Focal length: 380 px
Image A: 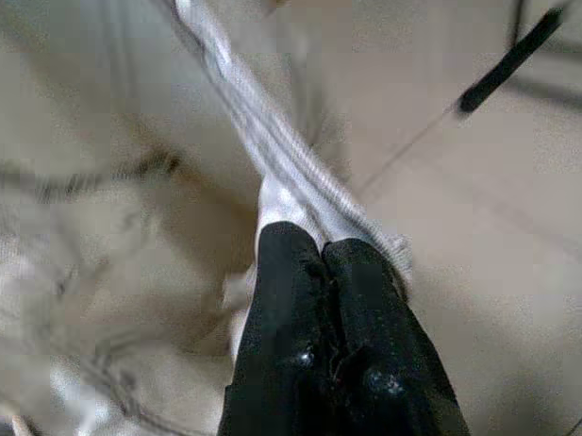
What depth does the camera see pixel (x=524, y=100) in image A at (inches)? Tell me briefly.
33.4 in.
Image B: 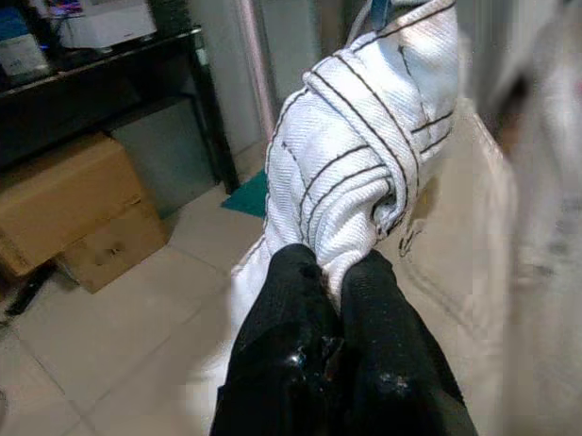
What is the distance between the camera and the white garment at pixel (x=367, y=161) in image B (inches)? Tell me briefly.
It's about 3.6 in away.
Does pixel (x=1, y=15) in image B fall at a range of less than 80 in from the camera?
Yes
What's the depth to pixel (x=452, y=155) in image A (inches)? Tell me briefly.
Pixel (x=452, y=155) in image A sits about 33.1 in away.
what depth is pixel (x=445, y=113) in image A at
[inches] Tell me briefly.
Somewhere near 35.1 in.
